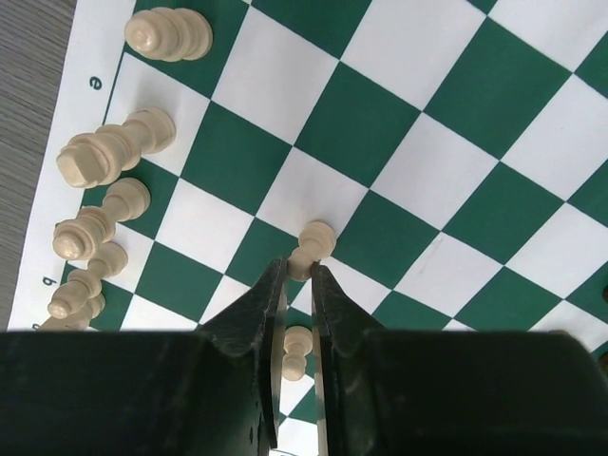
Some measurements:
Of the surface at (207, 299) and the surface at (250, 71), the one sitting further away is the surface at (207, 299).
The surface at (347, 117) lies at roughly 0.145 meters from the camera.
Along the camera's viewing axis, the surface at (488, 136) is 0.144 meters out.
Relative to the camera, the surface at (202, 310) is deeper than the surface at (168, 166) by 0.036 meters.
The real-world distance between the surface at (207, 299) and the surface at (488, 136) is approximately 0.150 meters.
